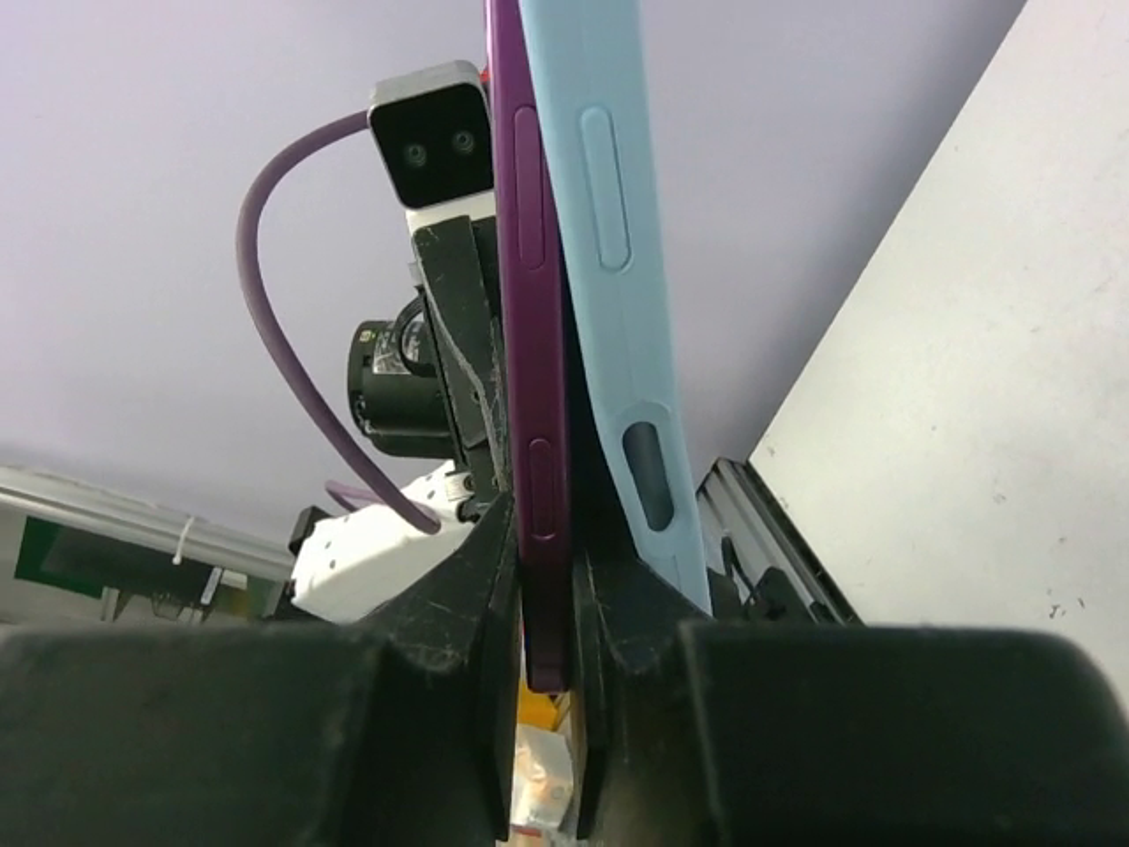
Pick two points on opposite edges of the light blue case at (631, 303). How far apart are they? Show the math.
True size ~ 1.2 cm
Edges: (573, 310), (666, 299)
Size in pixels = sqrt((666 - 573)**2 + (310 - 299)**2) = 94 px
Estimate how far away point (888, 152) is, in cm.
68.4
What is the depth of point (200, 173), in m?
0.616
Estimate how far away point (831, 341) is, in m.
0.694
